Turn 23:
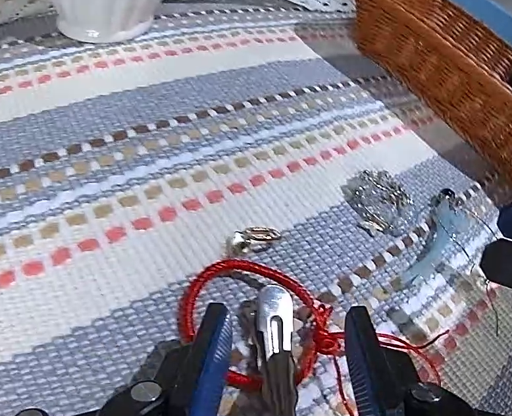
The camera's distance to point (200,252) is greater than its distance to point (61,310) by 3.3 centimeters.
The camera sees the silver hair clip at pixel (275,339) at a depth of 13.9 centimeters.
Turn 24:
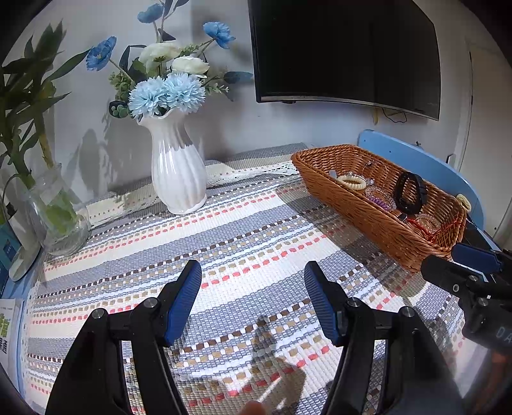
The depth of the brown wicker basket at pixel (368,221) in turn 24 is 21.8 centimeters.
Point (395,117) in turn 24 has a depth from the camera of 56.3 centimeters.
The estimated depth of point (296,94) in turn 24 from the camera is 30.5 centimeters.
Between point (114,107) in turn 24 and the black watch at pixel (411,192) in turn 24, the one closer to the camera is point (114,107) in turn 24.
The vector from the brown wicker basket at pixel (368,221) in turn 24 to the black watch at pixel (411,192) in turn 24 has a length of 15.9 centimeters.
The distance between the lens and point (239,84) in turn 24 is 34.9 centimeters.
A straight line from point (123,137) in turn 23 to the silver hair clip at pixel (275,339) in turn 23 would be 12.9 centimeters long.
